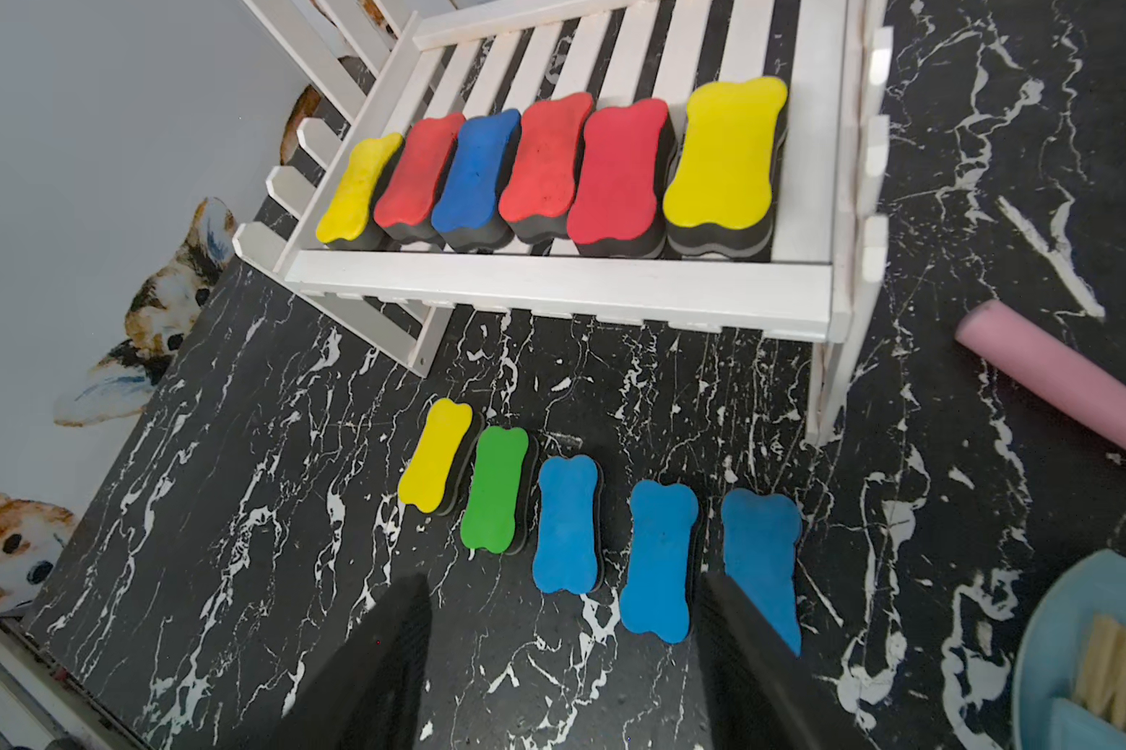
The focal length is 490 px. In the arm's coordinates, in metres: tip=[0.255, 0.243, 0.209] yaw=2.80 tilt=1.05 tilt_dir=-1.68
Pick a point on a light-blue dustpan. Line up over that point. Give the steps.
Light-blue dustpan: pixel (1069, 633)
Spot straight below the gripper: (719, 626)
Offset right in the picture ≈ 0.141 m
Offset up in the picture ≈ -0.002 m
Picture right, in the arm's axes = (cos(yaw), sin(yaw)) = (cos(2.80), sin(2.80)) = (-0.942, 0.335)
Picture up, in the arm's axes = (-sin(yaw), cos(yaw)) = (-0.335, -0.942)
Move = offset right · picture right + offset up · picture up = 0.141 · (-0.942, 0.335) + (-0.002) · (-0.335, -0.942) = (-0.132, 0.049) m
New position = tip + move = (0.255, 0.243) + (-0.132, 0.049) = (0.123, 0.292) m
Distance to move = √((-0.132)² + 0.049²) = 0.141 m
Already lined up (within 0.02 m)? 0.141 ≥ 0.02, so no
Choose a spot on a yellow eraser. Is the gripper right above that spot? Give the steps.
Yellow eraser: pixel (435, 465)
Spot straight below the gripper: (719, 626)
Offset right in the picture ≈ -0.173 m
Offset up in the picture ≈ 0.088 m
Picture right, in the arm's axes = (cos(yaw), sin(yaw)) = (cos(2.80), sin(2.80)) = (-0.942, 0.335)
Picture up, in the arm's axes = (-sin(yaw), cos(yaw)) = (-0.335, -0.942)
Move = offset right · picture right + offset up · picture up = -0.173 · (-0.942, 0.335) + 0.088 · (-0.335, -0.942) = (0.133, -0.141) m
New position = tip + move = (0.255, 0.243) + (0.133, -0.141) = (0.388, 0.102) m
Distance to move = √(0.133² + (-0.141)²) = 0.194 m
Lined up (within 0.02 m)? 0.194 ≥ 0.02, so no
